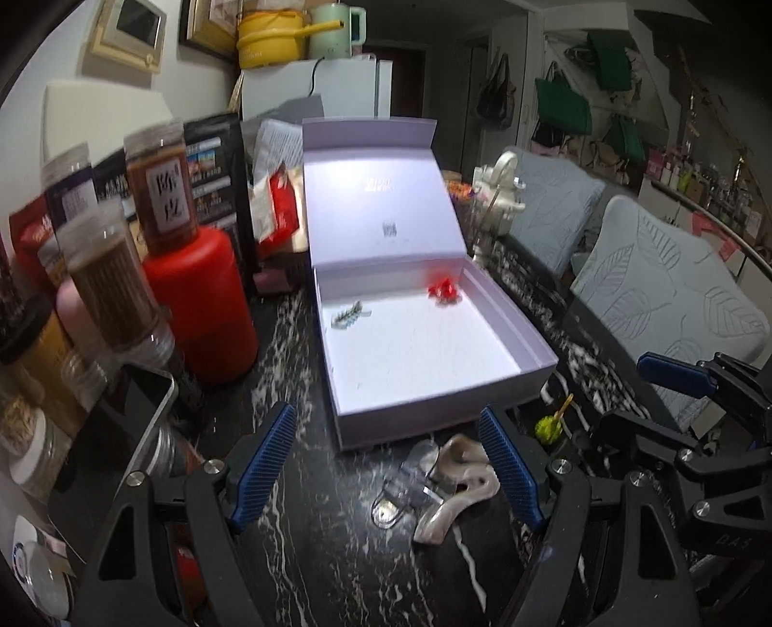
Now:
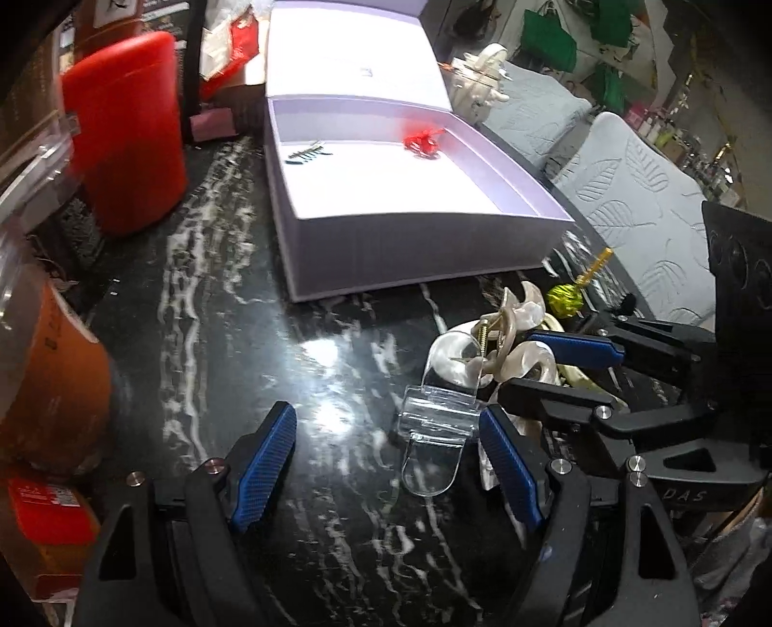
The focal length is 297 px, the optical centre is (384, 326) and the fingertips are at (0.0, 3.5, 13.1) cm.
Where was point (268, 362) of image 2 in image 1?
[323, 487]
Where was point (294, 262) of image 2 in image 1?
[339, 426]
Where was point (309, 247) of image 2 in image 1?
[348, 423]
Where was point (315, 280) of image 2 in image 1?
[355, 437]
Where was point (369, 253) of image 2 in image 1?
[393, 419]
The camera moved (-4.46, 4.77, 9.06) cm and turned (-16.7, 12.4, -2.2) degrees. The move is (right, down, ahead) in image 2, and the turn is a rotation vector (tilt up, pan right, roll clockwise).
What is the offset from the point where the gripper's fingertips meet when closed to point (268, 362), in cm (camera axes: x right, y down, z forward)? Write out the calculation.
Match in image 1: (323, 487)
Lens distortion: too large to triangulate
Depth ≈ 14.3 cm
Right of the camera ≈ -6.0 cm
Down from the camera ≈ 1.8 cm
From the fingertips = (right, down, depth) − fingertips = (-6.0, 1.8, 14.3) − (0.0, 3.5, 13.1) = (-6.0, -1.7, 1.2) cm
Is that point where the fingertips would close? no
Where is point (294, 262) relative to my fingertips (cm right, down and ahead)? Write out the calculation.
Match in image 1: (339, 426)
Lens distortion: too large to triangulate
Depth ≈ 14.4 cm
Right of the camera ≈ -4.6 cm
Down from the camera ≈ -3.3 cm
From the fingertips = (right, down, depth) − fingertips = (-4.6, -3.3, 14.4) − (0.0, 3.5, 13.1) = (-4.6, -6.8, 1.3) cm
Is that point where the fingertips would close? no
